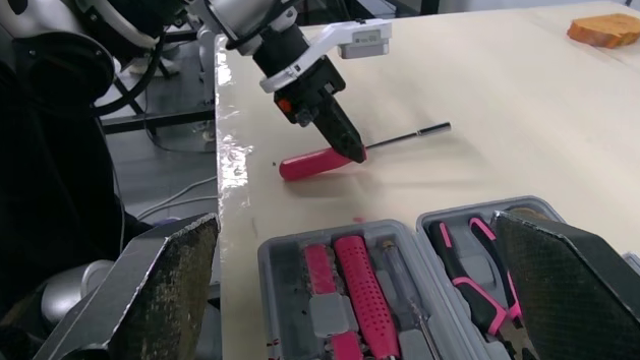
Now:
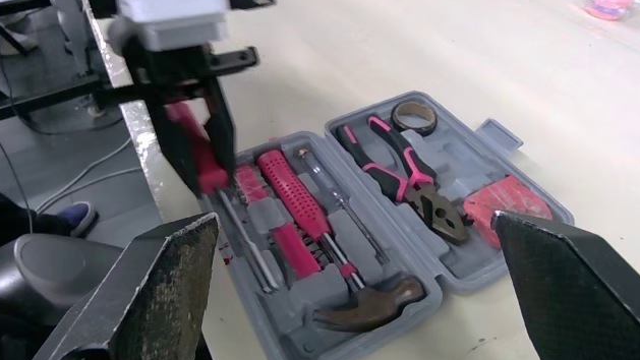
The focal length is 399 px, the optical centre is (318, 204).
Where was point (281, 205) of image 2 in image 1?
[348, 306]
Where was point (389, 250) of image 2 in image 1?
out of view
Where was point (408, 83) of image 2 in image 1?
[525, 185]
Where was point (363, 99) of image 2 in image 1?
[469, 192]
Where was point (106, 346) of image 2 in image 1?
on the gripper
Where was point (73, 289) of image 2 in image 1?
hidden
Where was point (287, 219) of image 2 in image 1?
[351, 325]
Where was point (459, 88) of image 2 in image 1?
[590, 200]
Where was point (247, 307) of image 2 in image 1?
out of view
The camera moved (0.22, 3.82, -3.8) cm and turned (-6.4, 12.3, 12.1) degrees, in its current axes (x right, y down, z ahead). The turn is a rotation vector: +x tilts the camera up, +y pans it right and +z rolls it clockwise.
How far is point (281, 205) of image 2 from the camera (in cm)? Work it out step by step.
Same point in image 1: (348, 306)
Lens distortion: small
Without the rotation = (348, 306) rotated by (6.4, -12.3, -12.1) degrees = (279, 261)
Shift in y = 261 - 205 = 56 px
Pixels from centre = 261 - 204 = 57 px
Depth = (focal length * move down - pixels from centre * move ahead) / shift = (399 * 3.82 - 57 * (-3.8)) / 56 = (1524.18 - (-216.6)) / 56 = 1740.78 / 56 = 31.1 cm
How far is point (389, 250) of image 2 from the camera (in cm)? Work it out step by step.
Same point in image 1: out of view, so can't triangulate
Estimated depth ~ 28.5 cm
